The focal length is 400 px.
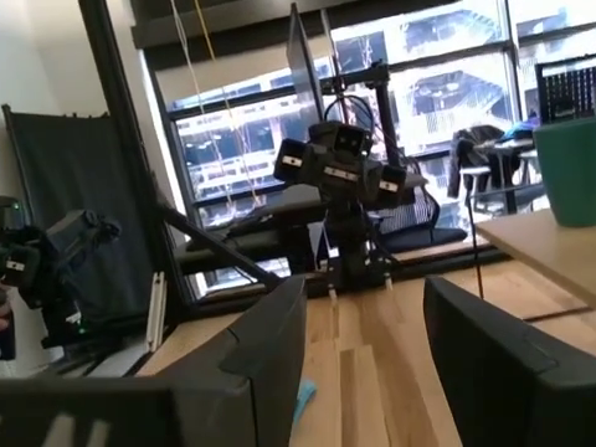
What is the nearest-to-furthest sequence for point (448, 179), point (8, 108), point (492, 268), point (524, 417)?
point (524, 417)
point (492, 268)
point (8, 108)
point (448, 179)

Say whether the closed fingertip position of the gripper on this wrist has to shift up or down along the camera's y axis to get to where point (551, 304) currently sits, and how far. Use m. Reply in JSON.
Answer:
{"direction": "down", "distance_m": 0.098}

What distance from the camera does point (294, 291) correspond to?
95mm

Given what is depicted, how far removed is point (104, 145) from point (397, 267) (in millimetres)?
3110

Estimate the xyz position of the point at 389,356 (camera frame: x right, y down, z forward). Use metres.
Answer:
(0.120, 0.174, 0.516)

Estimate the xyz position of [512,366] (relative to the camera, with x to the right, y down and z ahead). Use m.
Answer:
(0.035, 0.023, 0.062)

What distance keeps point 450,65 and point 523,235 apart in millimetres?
3791

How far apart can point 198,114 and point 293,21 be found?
9.572 ft

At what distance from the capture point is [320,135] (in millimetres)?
635

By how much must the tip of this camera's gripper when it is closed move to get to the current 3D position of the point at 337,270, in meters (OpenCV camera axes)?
(0.060, 0.075, 0.697)

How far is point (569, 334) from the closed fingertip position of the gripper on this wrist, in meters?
0.49

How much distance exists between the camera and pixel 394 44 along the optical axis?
12.104 feet

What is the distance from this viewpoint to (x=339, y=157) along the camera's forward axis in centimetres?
56.8

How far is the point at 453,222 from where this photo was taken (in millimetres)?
3427

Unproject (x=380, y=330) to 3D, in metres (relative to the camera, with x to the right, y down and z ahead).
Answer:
(0.125, 0.161, 0.595)

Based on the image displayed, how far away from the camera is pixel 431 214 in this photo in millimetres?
3038

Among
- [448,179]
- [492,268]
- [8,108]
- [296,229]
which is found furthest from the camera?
[448,179]

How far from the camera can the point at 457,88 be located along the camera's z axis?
3703 mm

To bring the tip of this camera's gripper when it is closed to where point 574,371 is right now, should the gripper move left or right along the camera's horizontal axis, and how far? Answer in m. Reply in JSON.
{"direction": "right", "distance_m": 0.021}

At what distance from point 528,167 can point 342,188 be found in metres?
3.22

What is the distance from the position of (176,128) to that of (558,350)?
13.305ft

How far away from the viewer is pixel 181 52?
3721 millimetres

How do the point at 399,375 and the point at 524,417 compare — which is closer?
the point at 524,417

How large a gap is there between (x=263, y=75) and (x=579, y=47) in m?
3.03

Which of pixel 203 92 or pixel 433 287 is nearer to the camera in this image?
pixel 433 287

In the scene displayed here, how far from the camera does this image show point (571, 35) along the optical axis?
11.830ft

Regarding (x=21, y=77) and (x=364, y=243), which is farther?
(x=21, y=77)
